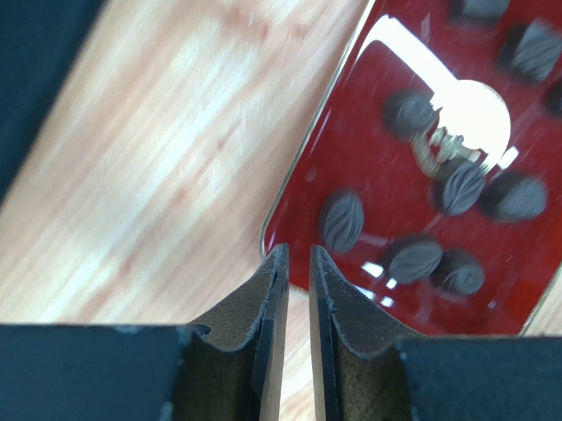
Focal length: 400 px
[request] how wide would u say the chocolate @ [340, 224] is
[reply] 2.5 cm or so.
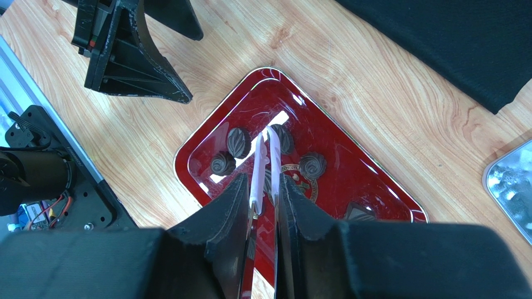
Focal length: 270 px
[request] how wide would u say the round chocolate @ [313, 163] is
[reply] 2.8 cm or so.
